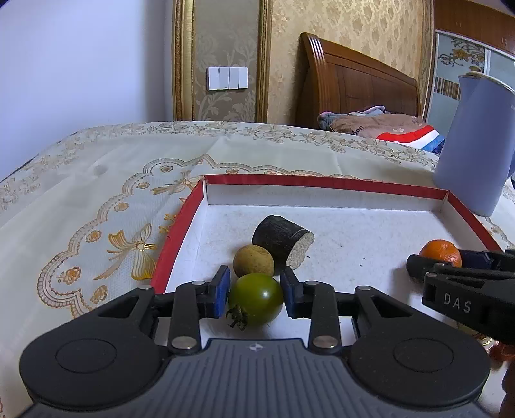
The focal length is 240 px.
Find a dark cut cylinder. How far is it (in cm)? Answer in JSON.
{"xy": [288, 241], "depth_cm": 16.8}
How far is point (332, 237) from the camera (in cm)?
22.0
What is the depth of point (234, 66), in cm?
80.4
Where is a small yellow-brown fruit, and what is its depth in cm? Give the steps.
Pixel: (251, 258)
Opposite edges: (233, 261), (273, 259)
Size in pixels = sqrt((273 - 233)**2 + (261 - 259)**2) = 40 px
Actual size ~ 2.8 cm
Distance = focal length * actual size / size in pixels = 240 * 2.8 / 40 = 16.8 cm
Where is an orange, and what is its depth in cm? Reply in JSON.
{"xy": [440, 250], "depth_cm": 15.7}
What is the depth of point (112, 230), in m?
0.21
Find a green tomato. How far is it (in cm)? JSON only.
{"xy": [254, 301], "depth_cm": 12.5}
